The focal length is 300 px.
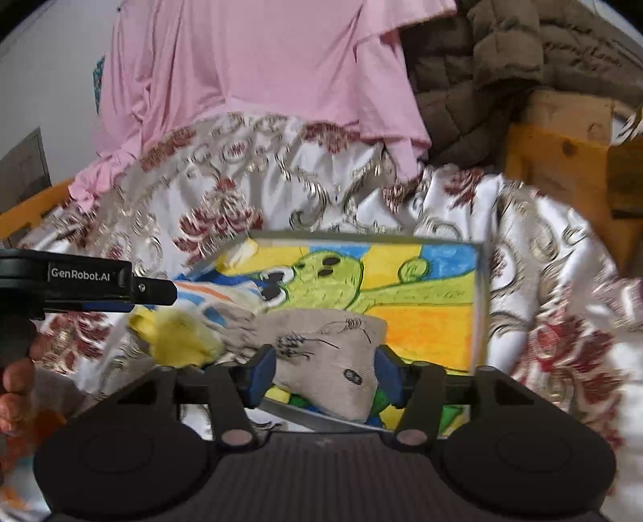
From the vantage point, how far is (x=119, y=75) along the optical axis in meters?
0.699

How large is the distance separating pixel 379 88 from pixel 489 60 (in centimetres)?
23.7

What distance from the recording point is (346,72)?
0.704 m

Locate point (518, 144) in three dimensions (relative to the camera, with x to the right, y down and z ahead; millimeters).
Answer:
(329, -229, 392)

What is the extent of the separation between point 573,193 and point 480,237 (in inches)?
5.96

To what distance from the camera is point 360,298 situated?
31.5cm

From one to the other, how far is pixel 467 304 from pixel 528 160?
30.8 centimetres

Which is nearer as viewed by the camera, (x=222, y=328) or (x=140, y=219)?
(x=222, y=328)

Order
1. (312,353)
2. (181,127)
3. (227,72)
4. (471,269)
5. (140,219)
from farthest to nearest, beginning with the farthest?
(227,72), (181,127), (140,219), (471,269), (312,353)

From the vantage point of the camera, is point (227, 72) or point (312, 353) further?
point (227, 72)

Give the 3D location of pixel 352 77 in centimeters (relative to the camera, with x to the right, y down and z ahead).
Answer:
(7.7, -57.0, 70.1)

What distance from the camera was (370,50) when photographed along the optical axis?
1.554 ft

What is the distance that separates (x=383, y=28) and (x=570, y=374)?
65.1cm

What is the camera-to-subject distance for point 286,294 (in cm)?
34.8

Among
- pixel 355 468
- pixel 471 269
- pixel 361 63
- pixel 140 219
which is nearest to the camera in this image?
pixel 355 468

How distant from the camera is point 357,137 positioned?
545 millimetres

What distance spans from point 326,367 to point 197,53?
1.023 meters

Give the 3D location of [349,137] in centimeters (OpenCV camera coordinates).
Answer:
(4.6, -26.9, 52.5)

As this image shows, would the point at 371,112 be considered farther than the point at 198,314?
Yes

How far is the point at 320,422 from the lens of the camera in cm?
16.6

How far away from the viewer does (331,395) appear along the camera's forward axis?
0.613ft

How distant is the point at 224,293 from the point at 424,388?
0.774 ft

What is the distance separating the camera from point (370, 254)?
0.370 meters
